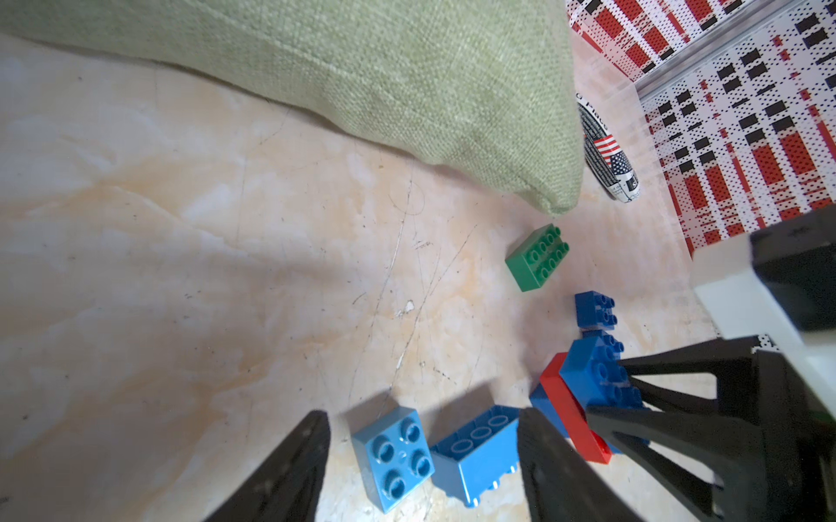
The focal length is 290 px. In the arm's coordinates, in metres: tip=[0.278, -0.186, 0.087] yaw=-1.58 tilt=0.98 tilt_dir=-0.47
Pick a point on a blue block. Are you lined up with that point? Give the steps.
Blue block: pixel (588, 384)
Going straight down, the gripper lands at: (342, 407)
Gap right in the picture ≈ 0.128 m
Gap up in the picture ≈ 0.010 m
Picture right, in the arm's axes = (cos(yaw), sin(yaw)) = (cos(-1.58), sin(-1.58)) = (-0.009, -1.000)
Picture up, in the arm's axes = (-sin(yaw), cos(yaw)) = (1.000, -0.009)
Move = gap right × picture right + gap up × picture up = 0.128 × (-0.009, -1.000) + 0.010 × (1.000, -0.009) = (0.009, -0.128) m
New position = tip + move = (0.278, -0.186) + (0.009, -0.128) = (0.287, -0.314) m
Length of the move = √(0.009² + (-0.128)²) = 0.128 m
Lined up (within 0.02 m)? 0.128 ≥ 0.02, so no
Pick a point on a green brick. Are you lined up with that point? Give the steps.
Green brick: pixel (537, 257)
Going straight down, the gripper lands at: (342, 407)
Gap right in the picture ≈ 0.147 m
Gap up in the picture ≈ 0.101 m
Picture right, in the arm's axes = (cos(yaw), sin(yaw)) = (cos(-1.58), sin(-1.58)) = (-0.009, -1.000)
Picture up, in the arm's axes = (-sin(yaw), cos(yaw)) = (1.000, -0.009)
Move = gap right × picture right + gap up × picture up = 0.147 × (-0.009, -1.000) + 0.101 × (1.000, -0.009) = (0.100, -0.148) m
New position = tip + move = (0.278, -0.186) + (0.100, -0.148) = (0.378, -0.334) m
Length of the move = √(0.100² + (-0.148)²) = 0.179 m
Lined up (within 0.02 m)? 0.179 ≥ 0.02, so no
